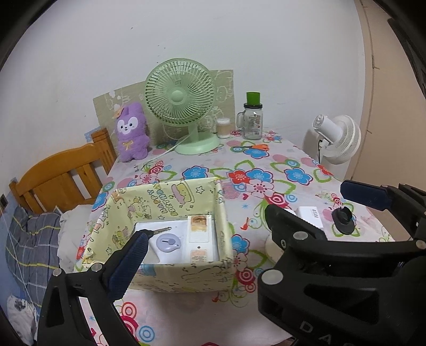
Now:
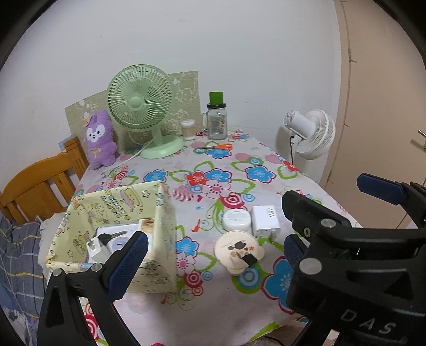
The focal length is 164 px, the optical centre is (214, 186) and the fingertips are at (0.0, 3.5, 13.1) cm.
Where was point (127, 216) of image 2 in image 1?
[175, 212]
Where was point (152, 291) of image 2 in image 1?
[208, 289]
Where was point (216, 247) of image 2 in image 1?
[266, 244]
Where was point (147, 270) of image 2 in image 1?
[221, 268]
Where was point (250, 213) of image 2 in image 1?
[296, 213]
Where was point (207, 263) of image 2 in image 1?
[258, 260]
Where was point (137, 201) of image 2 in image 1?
[189, 197]
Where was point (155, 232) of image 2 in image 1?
[225, 229]
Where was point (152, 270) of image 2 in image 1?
[226, 268]
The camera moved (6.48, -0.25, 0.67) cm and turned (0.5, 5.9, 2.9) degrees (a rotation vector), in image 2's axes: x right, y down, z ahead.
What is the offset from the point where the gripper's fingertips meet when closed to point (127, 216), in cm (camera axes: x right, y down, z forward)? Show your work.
Match in image 1: (175, 212)
Lens distortion: too large to triangulate
Depth ≈ 27.8 cm
Right of the camera ≈ -16.5 cm
Down from the camera ≈ 5.8 cm
From the fingertips = (right, down, depth) - fingertips = (-16.5, 5.8, 27.8) - (0.0, 3.5, 13.1) = (-16.5, 2.3, 14.7) cm
If I closed now, would that point be between the fingertips? no
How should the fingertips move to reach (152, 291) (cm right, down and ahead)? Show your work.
Match in image 1: (208, 289)
Lens distortion: too large to triangulate
Depth ≈ 18.2 cm
Right of the camera ≈ -8.6 cm
Down from the camera ≈ 14.6 cm
From the fingertips = (right, down, depth) - fingertips = (-8.6, 14.6, 18.2) - (0.0, 3.5, 13.1) = (-8.6, 11.1, 5.1) cm
If I closed now, would that point be between the fingertips? no
